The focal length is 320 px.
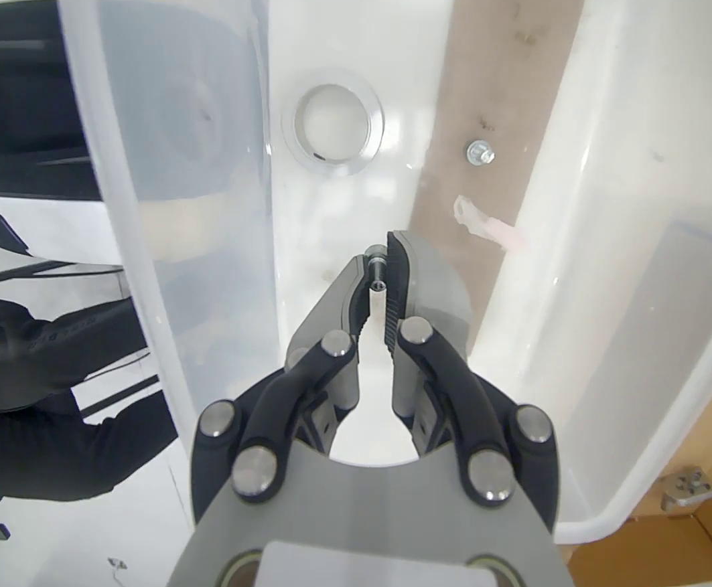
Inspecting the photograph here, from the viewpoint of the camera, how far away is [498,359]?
0.23 m

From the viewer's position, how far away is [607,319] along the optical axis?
20.7 cm

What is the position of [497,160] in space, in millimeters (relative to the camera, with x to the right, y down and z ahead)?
(77, -70, 160)

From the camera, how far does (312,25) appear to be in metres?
0.13

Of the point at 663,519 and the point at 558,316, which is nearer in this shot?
the point at 558,316

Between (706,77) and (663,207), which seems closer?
(706,77)

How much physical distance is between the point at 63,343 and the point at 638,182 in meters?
0.92

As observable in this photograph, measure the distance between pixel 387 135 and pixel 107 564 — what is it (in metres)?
3.45

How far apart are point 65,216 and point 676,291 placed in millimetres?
862

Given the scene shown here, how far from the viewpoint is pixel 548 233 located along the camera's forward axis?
0.18m

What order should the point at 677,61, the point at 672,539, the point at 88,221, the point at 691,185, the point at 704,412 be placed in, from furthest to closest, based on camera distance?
the point at 88,221 > the point at 672,539 > the point at 704,412 > the point at 691,185 > the point at 677,61

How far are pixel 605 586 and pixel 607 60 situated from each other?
405 mm

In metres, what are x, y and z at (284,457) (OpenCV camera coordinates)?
(-0.013, 0.032, 0.065)

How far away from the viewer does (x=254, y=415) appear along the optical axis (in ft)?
0.24

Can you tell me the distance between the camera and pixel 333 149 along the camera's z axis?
0.16m

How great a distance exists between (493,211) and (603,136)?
66 millimetres

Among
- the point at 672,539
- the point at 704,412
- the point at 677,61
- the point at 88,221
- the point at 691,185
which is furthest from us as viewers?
the point at 88,221

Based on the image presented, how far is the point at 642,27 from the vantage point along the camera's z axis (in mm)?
124

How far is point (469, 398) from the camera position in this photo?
7.4 centimetres

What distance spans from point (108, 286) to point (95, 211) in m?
0.65

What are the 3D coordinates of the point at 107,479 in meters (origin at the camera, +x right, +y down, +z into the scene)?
(-0.572, 0.432, 0.751)

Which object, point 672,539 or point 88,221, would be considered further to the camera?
point 88,221

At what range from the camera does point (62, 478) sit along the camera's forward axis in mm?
684
